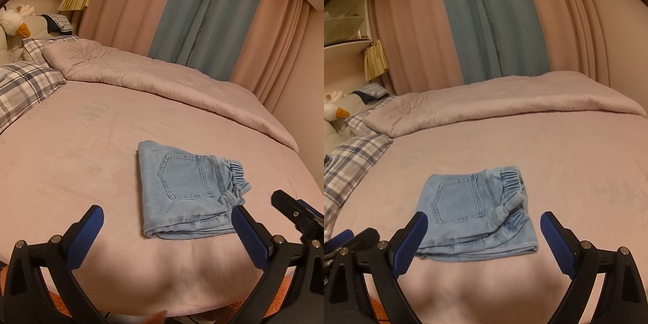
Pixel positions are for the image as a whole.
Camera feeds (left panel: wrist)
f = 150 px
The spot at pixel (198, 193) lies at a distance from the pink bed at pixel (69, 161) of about 10.7 in.
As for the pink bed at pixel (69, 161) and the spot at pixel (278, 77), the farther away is the spot at pixel (278, 77).
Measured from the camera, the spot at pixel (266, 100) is 54.7 in away.
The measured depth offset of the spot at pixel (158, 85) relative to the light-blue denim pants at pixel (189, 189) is 14.9 in.
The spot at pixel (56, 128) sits 13.7 in from the camera.
